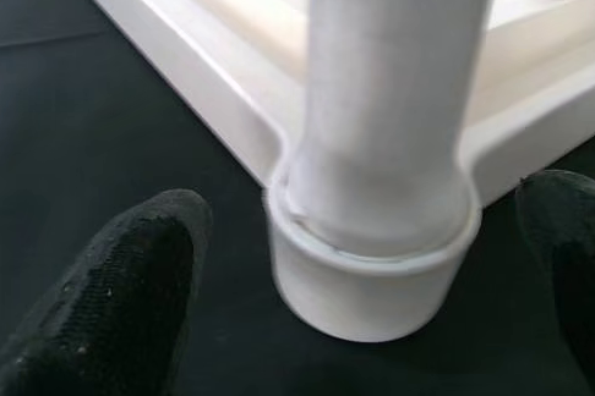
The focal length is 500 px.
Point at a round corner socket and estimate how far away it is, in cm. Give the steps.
Pixel: (355, 298)
Opposite edges: (272, 260), (458, 266)
Apparent span = √((458 − 272)² + (266 − 260)²) = 186 px
Real span ≈ 4.7 cm
Depth = focal length × real span / apparent span = 500 × 4.7 / 186 = 12.6 cm
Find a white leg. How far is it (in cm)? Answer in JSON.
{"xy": [374, 207], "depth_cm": 10.3}
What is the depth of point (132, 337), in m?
0.066
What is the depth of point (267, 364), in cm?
13.2
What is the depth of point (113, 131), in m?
0.203
